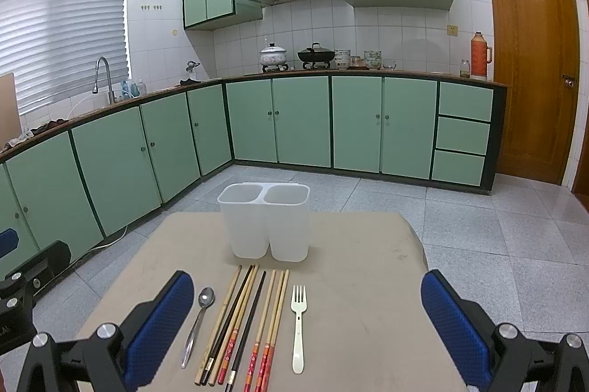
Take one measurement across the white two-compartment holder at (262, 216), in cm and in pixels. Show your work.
Actual span ≈ 14.4 cm
Opposite edges: (224, 221), (308, 222)
Apparent span = √((308 − 224)² + (222 − 221)²) = 84 px
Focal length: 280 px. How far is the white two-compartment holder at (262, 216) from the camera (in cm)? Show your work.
Distance from the camera = focal length × actual span / apparent span = 280 × 14.4 / 84 = 48.0 cm
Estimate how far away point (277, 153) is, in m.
2.208
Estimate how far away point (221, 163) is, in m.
2.263
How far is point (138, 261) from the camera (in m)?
0.483
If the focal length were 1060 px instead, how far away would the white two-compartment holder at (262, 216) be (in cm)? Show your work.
Distance from the camera = focal length × actual span / apparent span = 1060 × 14.4 / 84 = 181.7 cm
